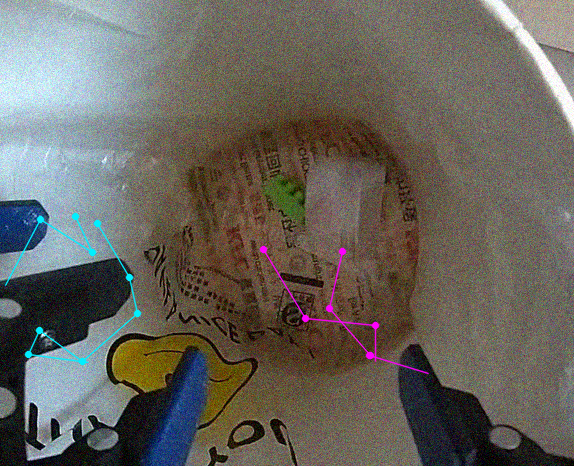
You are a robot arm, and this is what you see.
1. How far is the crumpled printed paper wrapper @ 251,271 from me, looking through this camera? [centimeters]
37.8 centimetres
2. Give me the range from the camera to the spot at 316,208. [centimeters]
32.4 centimetres
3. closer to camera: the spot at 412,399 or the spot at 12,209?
the spot at 412,399
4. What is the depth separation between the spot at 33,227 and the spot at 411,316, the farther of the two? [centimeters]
16.8 centimetres
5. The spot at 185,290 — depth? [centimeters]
32.8 centimetres
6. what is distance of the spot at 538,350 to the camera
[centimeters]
9.7 centimetres
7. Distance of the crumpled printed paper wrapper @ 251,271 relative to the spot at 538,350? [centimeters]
29.7 centimetres
